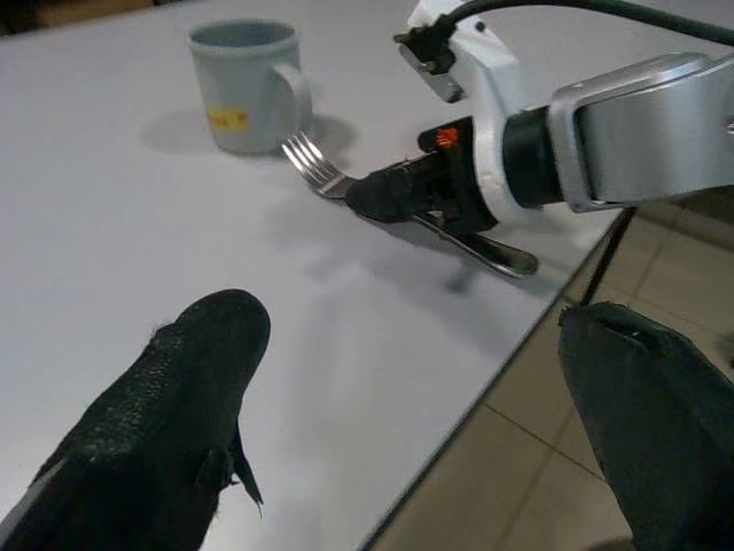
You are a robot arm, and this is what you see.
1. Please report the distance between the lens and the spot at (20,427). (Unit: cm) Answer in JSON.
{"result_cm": 19.0}
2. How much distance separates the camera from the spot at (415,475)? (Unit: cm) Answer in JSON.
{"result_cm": 18.0}
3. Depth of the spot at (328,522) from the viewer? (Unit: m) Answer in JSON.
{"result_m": 0.167}
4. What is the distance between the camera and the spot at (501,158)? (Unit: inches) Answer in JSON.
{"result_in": 8.1}
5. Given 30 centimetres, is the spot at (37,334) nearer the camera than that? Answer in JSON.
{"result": true}
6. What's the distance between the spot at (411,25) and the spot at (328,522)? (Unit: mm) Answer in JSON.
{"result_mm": 202}
